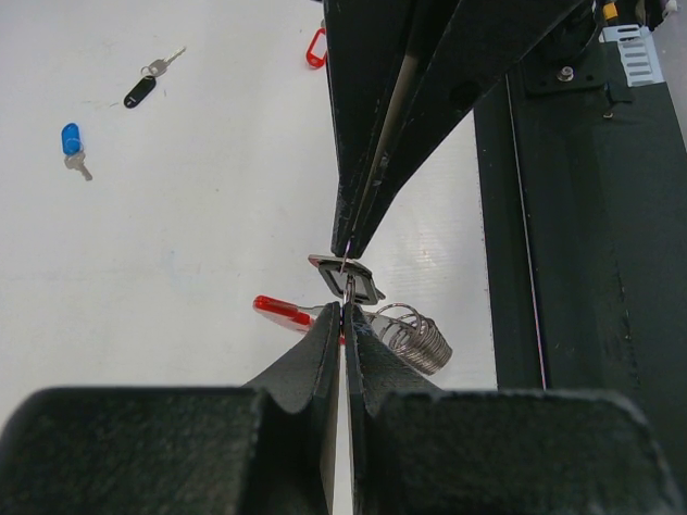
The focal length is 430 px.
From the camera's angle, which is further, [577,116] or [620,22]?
[620,22]

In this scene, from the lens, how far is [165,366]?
38.6cm

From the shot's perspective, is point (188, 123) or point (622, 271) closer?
point (622, 271)

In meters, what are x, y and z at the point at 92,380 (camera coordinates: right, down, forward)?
(-0.235, 0.115, 0.396)

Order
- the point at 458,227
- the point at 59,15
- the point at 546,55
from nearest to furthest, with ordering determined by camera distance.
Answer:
the point at 458,227
the point at 546,55
the point at 59,15

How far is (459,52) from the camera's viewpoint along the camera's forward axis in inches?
3.93

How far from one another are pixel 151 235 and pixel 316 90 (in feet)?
0.75

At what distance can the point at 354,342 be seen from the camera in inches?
4.15

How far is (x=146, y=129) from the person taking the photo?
0.49 meters

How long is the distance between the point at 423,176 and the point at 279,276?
0.529ft

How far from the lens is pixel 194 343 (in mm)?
387

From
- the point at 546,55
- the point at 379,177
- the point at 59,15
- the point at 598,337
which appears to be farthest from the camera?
the point at 59,15

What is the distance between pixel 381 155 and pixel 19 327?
47.1 cm

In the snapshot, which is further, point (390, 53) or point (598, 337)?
point (598, 337)

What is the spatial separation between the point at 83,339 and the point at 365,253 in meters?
0.29

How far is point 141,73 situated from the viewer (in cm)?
52.1

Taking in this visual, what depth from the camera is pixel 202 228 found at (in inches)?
16.83

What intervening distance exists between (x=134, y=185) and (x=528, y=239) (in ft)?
1.33

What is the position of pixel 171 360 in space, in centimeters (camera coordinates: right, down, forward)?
(-15.7, 9.3, 38.6)

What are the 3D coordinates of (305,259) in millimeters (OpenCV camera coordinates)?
(-34, 2, 393)

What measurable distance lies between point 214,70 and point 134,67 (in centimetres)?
11.4

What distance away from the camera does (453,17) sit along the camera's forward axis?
0.305 feet

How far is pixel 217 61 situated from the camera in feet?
1.64
